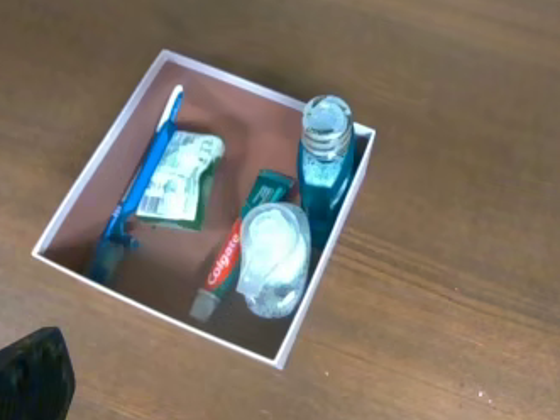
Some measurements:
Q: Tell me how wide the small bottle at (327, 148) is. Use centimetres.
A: 3.9 cm
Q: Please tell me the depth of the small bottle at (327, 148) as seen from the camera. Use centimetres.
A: 35.4 cm
